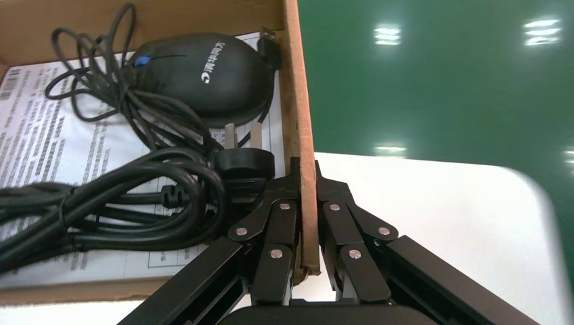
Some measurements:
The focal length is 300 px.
Input: Give me the range from the camera to pixel (193, 282).
a. 1.7 in b. 10.3 in c. 5.6 in d. 3.1 in
Output: d
